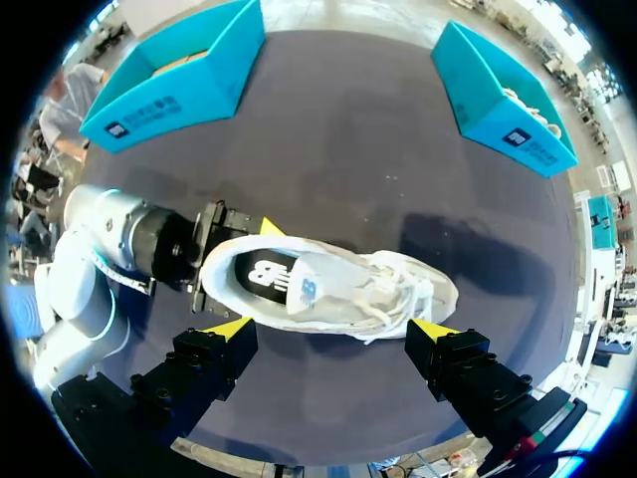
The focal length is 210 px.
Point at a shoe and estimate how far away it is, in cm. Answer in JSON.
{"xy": [297, 284], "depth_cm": 17.8}
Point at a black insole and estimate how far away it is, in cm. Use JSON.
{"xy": [262, 271], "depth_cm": 22.0}
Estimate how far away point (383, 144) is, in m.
0.289
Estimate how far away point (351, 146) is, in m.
0.285
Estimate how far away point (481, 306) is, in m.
0.281
